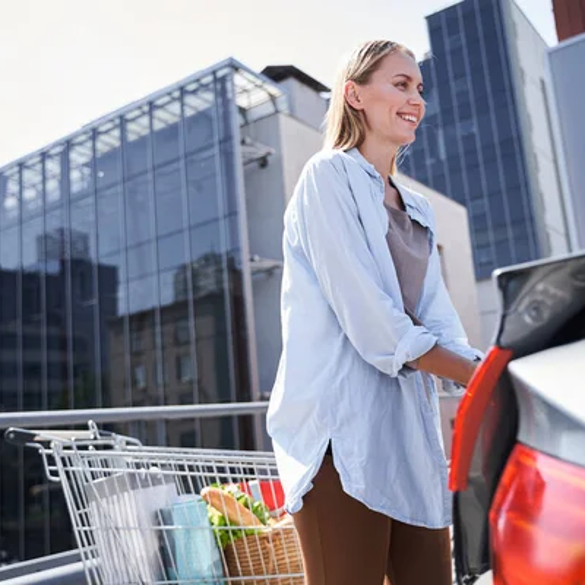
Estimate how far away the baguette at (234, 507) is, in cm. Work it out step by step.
Edge pixels: (206, 487), (255, 527)
Physical size ≈ 17.2 cm
Size in the image = √((255 - 206)² + (527 - 487)²) = 63 px
Focal length ≈ 700 px
Depth = focal length × physical size / size in the image = 700 × 17.2 / 63 = 191.1 cm
